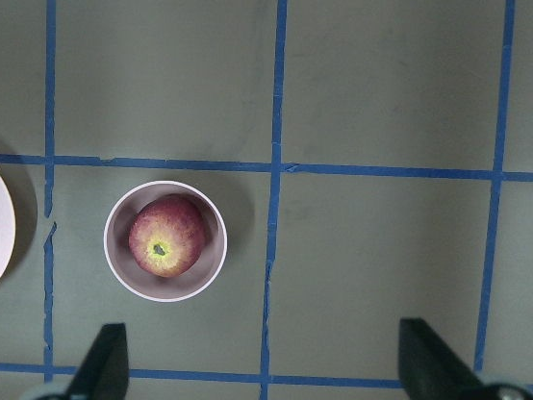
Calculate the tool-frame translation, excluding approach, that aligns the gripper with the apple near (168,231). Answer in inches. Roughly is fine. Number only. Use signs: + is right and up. (-3, -1)
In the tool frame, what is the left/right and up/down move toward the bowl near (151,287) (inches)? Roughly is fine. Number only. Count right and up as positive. (-4, -4)
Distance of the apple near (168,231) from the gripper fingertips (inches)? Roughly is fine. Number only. 11
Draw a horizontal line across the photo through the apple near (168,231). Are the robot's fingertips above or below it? below
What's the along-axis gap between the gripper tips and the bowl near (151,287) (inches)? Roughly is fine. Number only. 11
